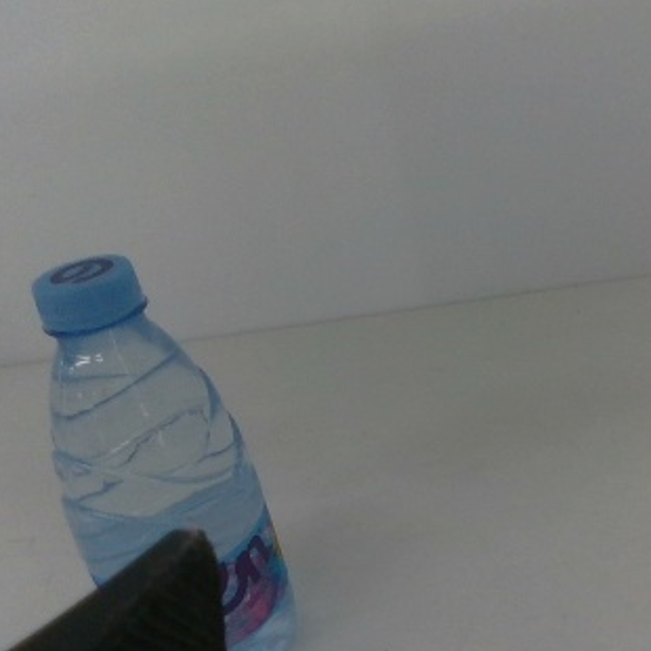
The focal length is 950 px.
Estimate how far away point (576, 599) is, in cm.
36.8
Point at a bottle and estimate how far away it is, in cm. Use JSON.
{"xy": [154, 467], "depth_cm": 31.4}
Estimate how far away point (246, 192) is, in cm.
60.4
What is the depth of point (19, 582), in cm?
43.5
